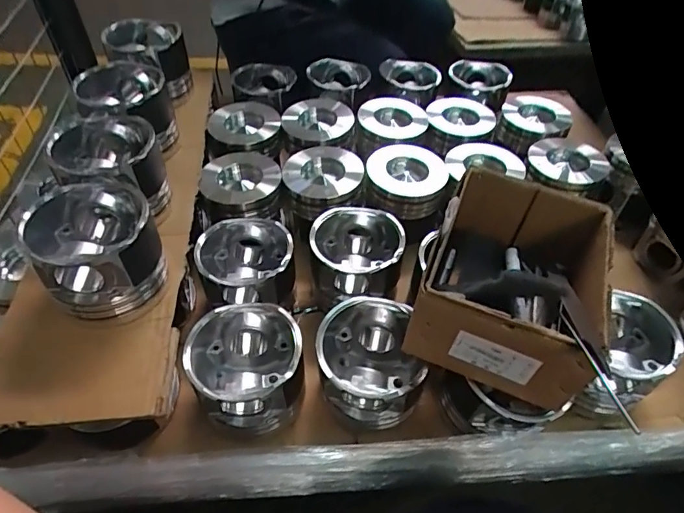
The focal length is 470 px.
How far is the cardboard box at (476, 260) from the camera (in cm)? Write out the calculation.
Endpoints: (552, 188), (492, 388)
True span ≈ 20.3 cm
Apparent span = sqrt((552 - 492)^2 + (388 - 188)^2) = 209 px
Distance = focal length * true span / apparent span = 470 * 20.3 / 209 = 45.7 cm
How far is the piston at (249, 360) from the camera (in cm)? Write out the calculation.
Endpoints: (247, 303), (248, 433)
True span ≈ 13.4 cm
Apparent span = sqrt((248 - 247)^2 + (433 - 303)^2) = 130 px
Distance = focal length * true span / apparent span = 470 * 13.4 / 130 = 48.4 cm
